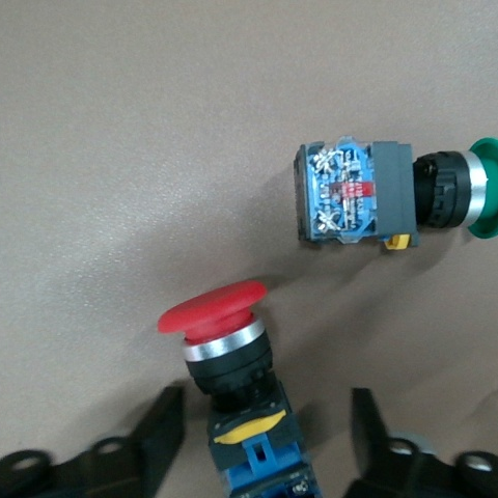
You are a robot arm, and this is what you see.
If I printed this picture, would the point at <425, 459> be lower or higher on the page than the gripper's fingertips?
lower

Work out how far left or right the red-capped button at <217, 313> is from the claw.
1.3 cm to the left

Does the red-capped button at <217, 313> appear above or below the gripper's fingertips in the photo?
above

